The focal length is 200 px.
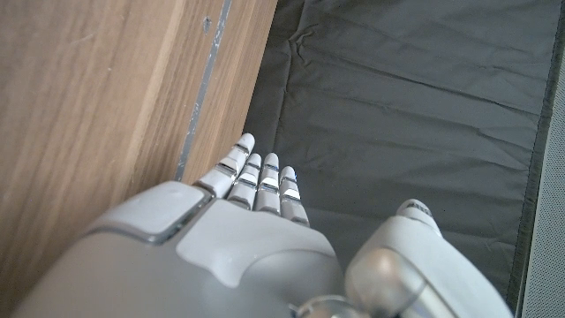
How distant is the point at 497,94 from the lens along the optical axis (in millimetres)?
567

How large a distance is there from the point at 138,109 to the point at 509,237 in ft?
2.839

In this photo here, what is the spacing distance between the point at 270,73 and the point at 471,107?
1.887 feet

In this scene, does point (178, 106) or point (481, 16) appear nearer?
point (178, 106)

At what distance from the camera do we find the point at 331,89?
52.9cm

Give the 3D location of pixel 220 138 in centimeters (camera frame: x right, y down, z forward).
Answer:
(-11.5, -4.5, 34.3)

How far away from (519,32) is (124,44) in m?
0.967

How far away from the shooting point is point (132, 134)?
14.7 centimetres

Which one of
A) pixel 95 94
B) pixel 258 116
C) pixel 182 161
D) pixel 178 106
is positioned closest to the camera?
pixel 95 94

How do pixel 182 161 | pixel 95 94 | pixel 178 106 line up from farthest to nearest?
pixel 182 161 > pixel 178 106 > pixel 95 94

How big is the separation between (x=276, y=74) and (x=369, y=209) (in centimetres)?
41.1

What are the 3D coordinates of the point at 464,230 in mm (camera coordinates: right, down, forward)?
(490, 162, 537)

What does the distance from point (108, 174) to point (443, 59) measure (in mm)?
772

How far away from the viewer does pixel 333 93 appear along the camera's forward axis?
52.9 cm

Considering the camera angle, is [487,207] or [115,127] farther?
[487,207]

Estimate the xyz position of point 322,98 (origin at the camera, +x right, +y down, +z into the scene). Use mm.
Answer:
(99, -167, 526)

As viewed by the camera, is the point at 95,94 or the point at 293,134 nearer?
the point at 95,94

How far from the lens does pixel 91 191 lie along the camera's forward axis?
0.124 m

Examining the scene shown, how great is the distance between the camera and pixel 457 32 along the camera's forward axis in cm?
57.2

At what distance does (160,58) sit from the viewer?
15.6cm

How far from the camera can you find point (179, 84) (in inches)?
7.43

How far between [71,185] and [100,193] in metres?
0.021

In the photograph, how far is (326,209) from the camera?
51.2 cm
